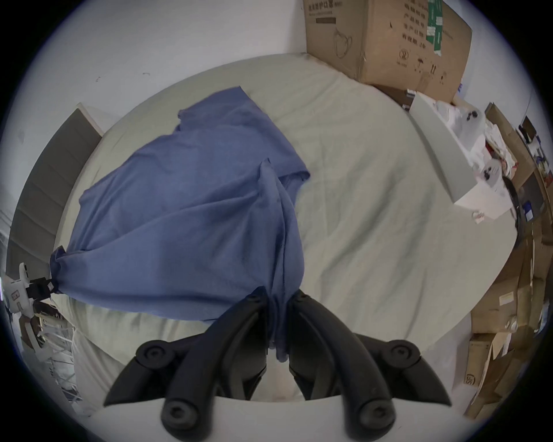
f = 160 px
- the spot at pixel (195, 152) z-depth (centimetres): 20
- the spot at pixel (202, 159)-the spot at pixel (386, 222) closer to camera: spot at pixel (386, 222)
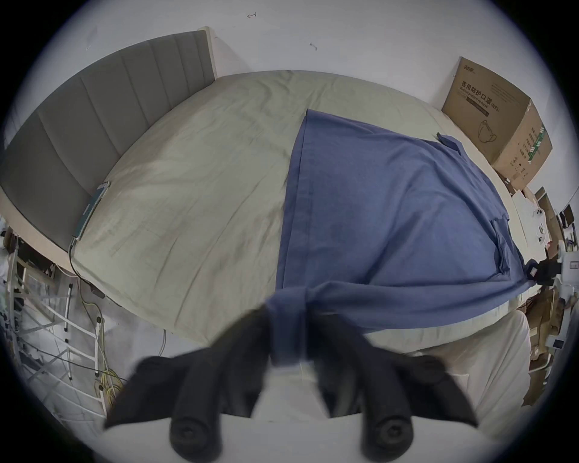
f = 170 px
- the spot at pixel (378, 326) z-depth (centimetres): 14
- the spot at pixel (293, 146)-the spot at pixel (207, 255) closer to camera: spot at pixel (207, 255)
